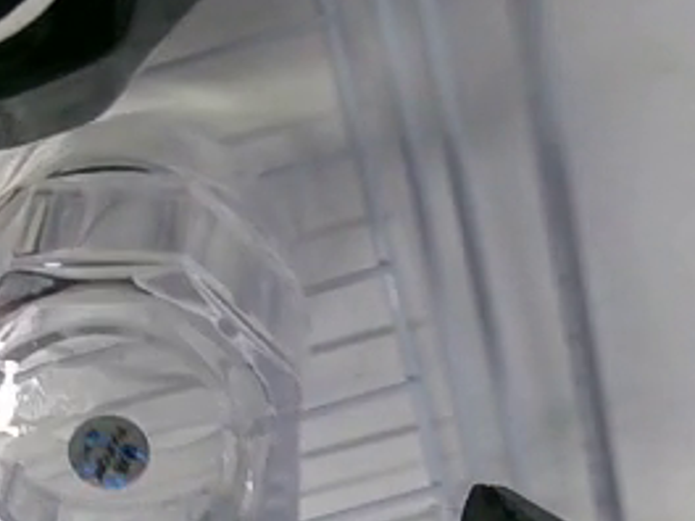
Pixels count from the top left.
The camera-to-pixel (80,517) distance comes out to 6in.
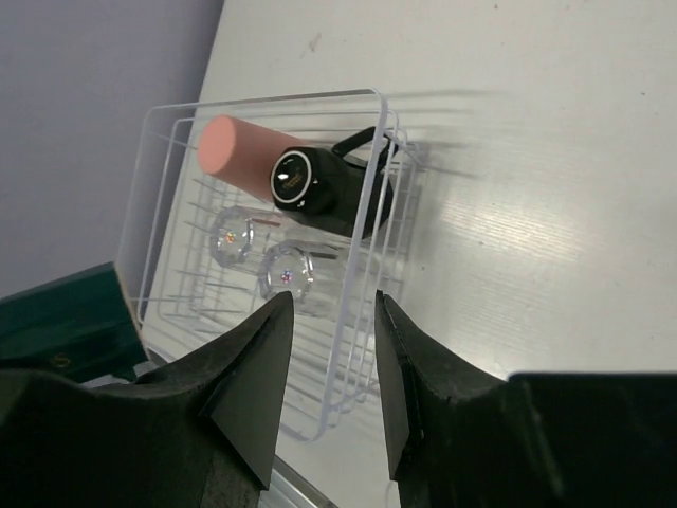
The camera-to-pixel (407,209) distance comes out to 18in.
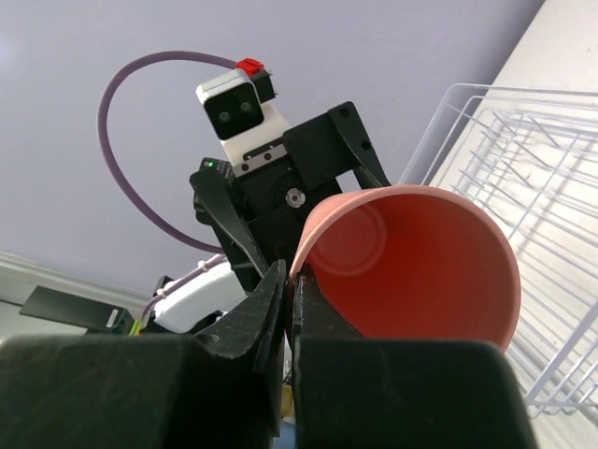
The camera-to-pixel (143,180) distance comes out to 29in.
